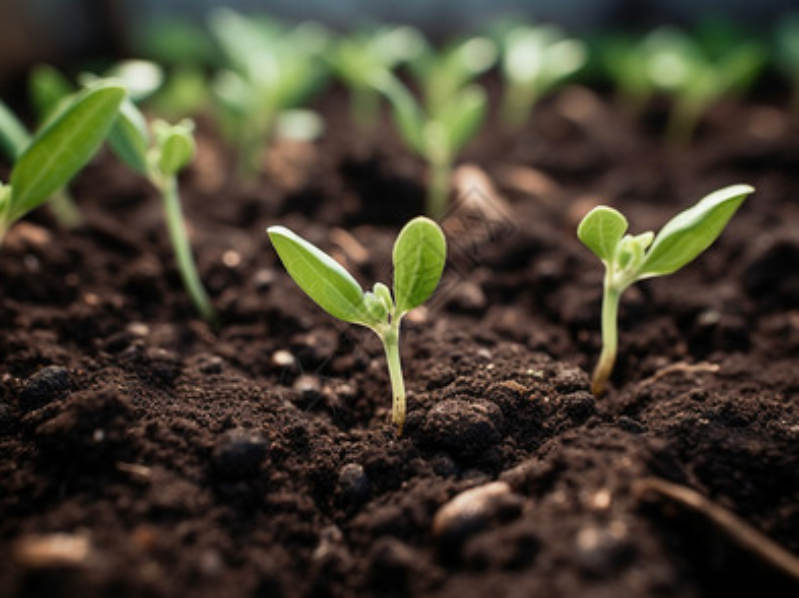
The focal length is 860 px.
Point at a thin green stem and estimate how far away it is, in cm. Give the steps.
Position in the image: (186, 251)
Edge pixels: (163, 180), (208, 322)
Size in pixels = √((208 - 163)² + (322 - 180)²) = 149 px
Physical size ≈ 3.3 cm
Distance from the camera = focal length · physical size / size in pixels = 860 · 3.3 / 149 = 19.0 cm
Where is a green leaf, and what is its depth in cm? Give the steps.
Position in the image: (64, 147)
Edge pixels: (9, 218), (118, 86)
Size in pixels = √((118 - 9)² + (218 - 86)²) = 171 px
Physical size ≈ 3.3 cm
Distance from the camera = focal length · physical size / size in pixels = 860 · 3.3 / 171 = 16.6 cm
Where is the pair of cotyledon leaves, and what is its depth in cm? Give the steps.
Position in the image: (667, 236)
Edge pixels: (592, 251), (753, 190)
Size in pixels = √((753 - 592)² + (251 - 190)²) = 172 px
Physical size ≈ 3.2 cm
Distance from the camera = focal length · physical size / size in pixels = 860 · 3.2 / 172 = 16.0 cm
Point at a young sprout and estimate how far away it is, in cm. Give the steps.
Position in the image: (161, 173)
Edge pixels: (129, 100), (212, 324)
Size in pixels = √((212 - 129)² + (324 - 100)²) = 239 px
Physical size ≈ 5.1 cm
Distance from the camera = focal length · physical size / size in pixels = 860 · 5.1 / 239 = 18.4 cm
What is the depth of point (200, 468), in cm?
14.9
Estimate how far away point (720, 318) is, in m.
0.197
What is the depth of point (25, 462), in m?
0.150
